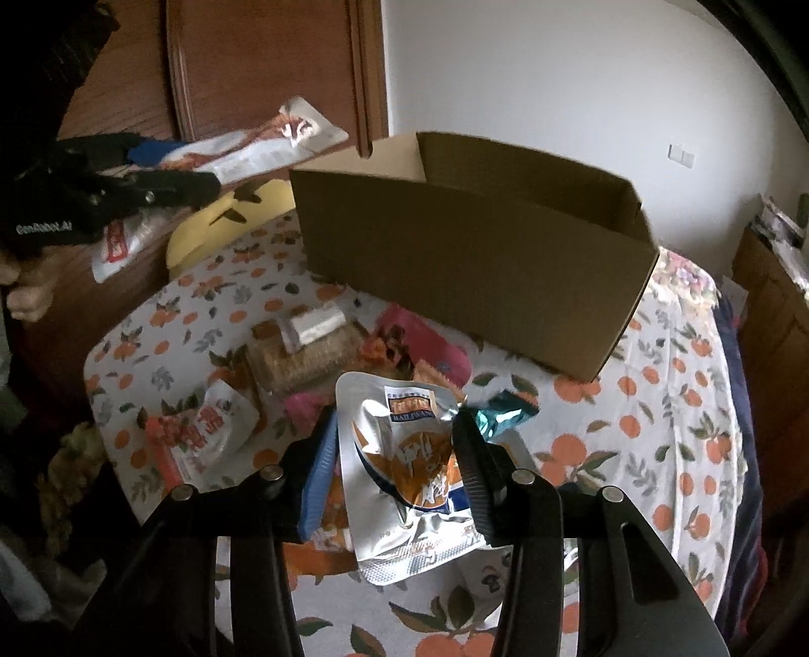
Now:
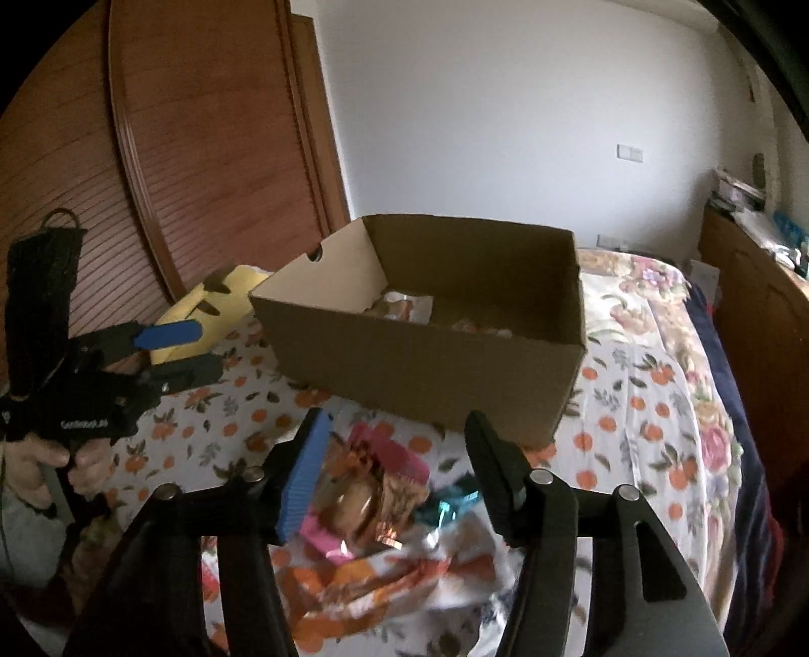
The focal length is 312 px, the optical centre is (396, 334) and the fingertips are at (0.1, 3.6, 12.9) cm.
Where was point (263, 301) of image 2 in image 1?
[304, 173]
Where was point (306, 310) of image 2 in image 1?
[354, 175]
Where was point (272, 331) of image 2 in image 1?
[307, 210]
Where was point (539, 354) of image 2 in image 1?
[610, 248]
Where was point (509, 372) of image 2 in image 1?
[574, 263]
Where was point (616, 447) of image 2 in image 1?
[658, 400]
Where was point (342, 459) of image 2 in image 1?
[364, 350]
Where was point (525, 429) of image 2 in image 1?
[576, 350]
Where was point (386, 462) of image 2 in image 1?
[418, 355]
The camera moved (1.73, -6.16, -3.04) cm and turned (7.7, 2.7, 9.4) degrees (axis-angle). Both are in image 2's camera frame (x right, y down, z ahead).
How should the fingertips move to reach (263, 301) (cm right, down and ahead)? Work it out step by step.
In image 1: (304, 173)
Lens distortion: too large to triangulate
Depth by eye: about 28.4 cm
Right of the camera: about -13.0 cm
Down from the camera: about -3.2 cm
From the fingertips = (right, down, depth) - fingertips = (-13.0, -3.2, 28.4) - (0.1, 3.6, 12.9) = (-13.1, -6.8, 15.5) cm
Would the fingertips close on that exact spot? no
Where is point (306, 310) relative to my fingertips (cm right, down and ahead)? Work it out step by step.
In image 1: (354, 175)
Lens distortion: too large to triangulate
Depth by eye: about 25.8 cm
Right of the camera: about -7.6 cm
Down from the camera: about -2.1 cm
From the fingertips = (right, down, depth) - fingertips = (-7.6, -2.1, 25.8) - (0.1, 3.6, 12.9) = (-7.7, -5.7, 12.9) cm
Would the fingertips close on that exact spot? no
